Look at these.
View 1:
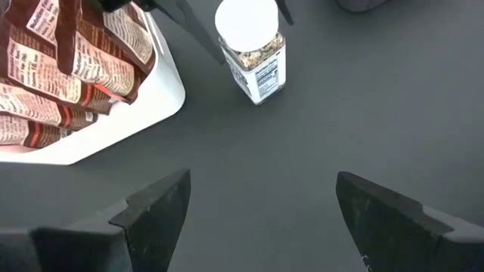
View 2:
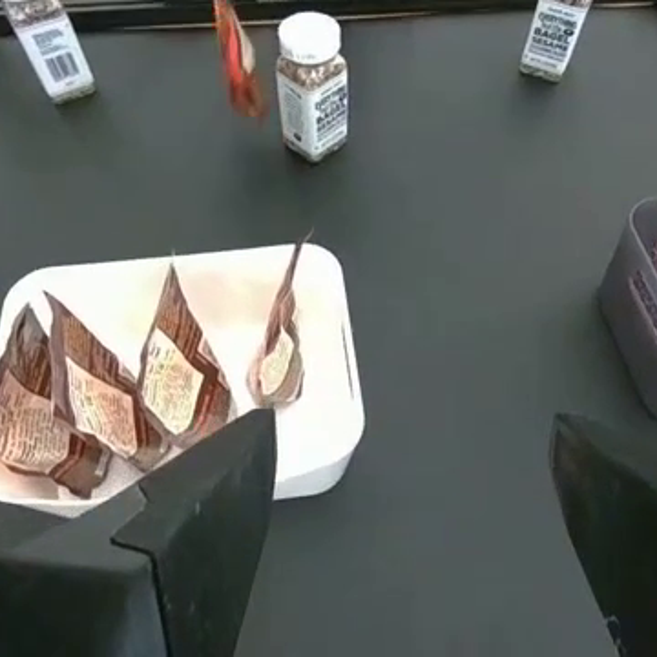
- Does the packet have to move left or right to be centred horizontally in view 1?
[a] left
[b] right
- [b] right
